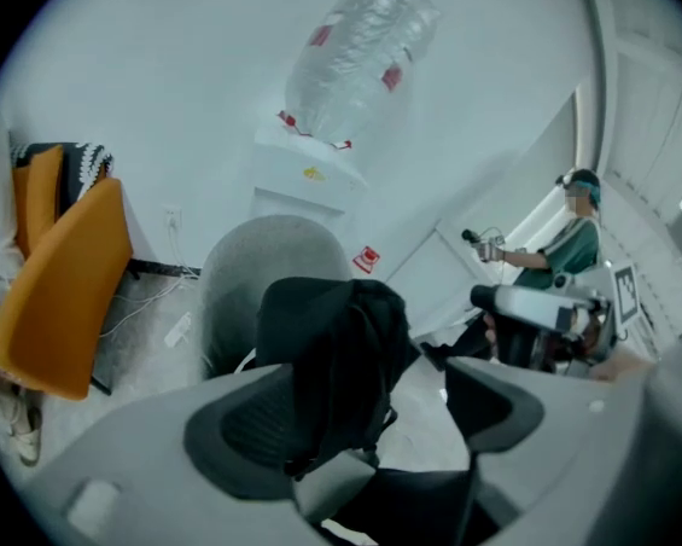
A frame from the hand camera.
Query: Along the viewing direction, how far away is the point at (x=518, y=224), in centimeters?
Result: About 178.3 cm.
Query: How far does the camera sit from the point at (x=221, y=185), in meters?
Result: About 0.609 m.
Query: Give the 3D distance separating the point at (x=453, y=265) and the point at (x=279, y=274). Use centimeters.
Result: About 107.3 cm.
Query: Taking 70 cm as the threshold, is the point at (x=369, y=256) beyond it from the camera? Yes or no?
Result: Yes.
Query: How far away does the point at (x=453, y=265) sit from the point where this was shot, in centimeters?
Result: About 101.5 cm.
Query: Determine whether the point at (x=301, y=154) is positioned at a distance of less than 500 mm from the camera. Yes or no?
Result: Yes.
